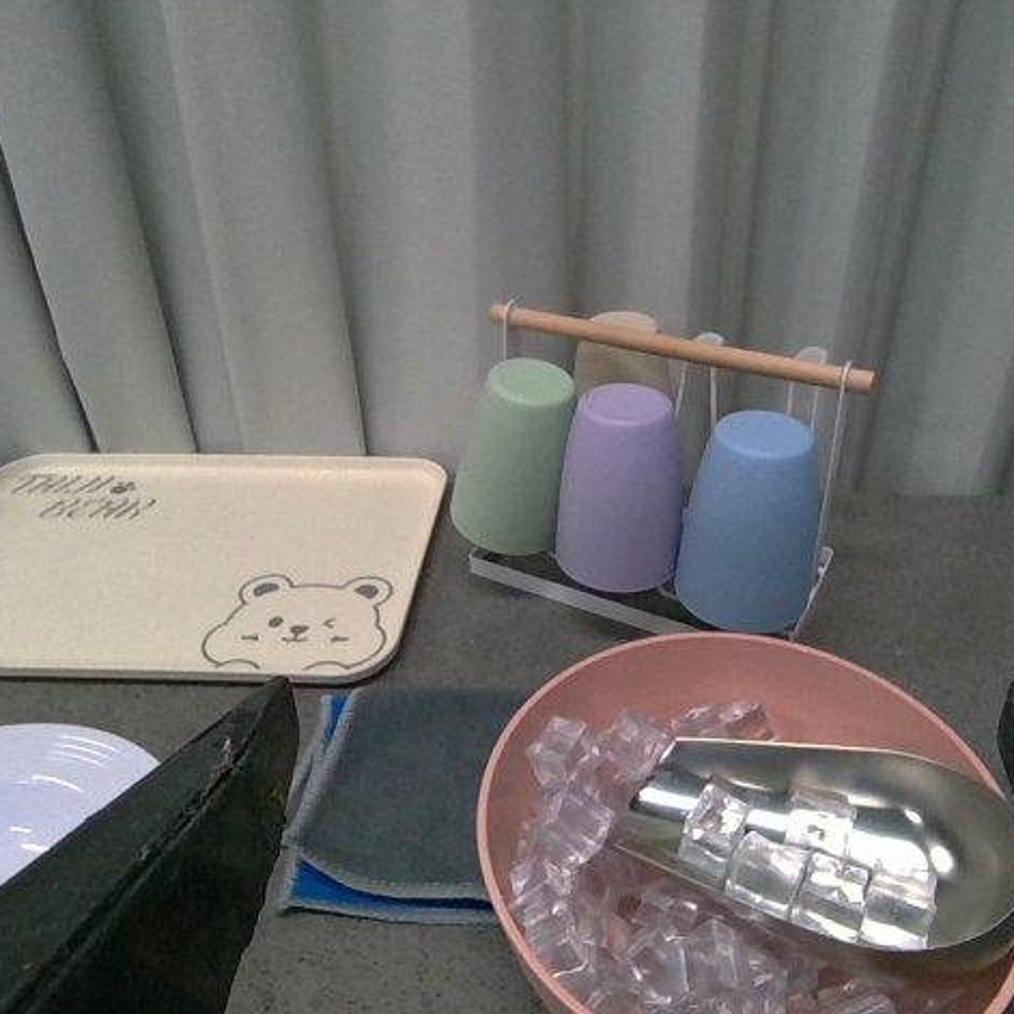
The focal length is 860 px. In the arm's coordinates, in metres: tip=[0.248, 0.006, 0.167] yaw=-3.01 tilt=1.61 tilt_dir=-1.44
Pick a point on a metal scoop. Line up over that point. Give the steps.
Metal scoop: at (842, 842)
Spot straight below the gripper: below the picture
Offset right in the picture ≈ 0.091 m
Offset up in the picture ≈ 0.144 m
Picture right, in the arm's axes = (cos(yaw), sin(yaw)) = (cos(-3.01), sin(-3.01)) = (-0.991, -0.131)
Picture up, in the arm's axes = (-sin(yaw), cos(yaw)) = (0.131, -0.991)
Move = offset right · picture right + offset up · picture up = 0.091 · (-0.991, -0.131) + 0.144 · (0.131, -0.991) = (-0.071, -0.155) m
New position = tip + move = (0.248, 0.006) + (-0.071, -0.155) = (0.177, -0.149) m
Distance to move = √((-0.071)² + (-0.155)²) = 0.170 m
Lined up before the move (within 0.02 m)? 0.170 ≥ 0.02, so no
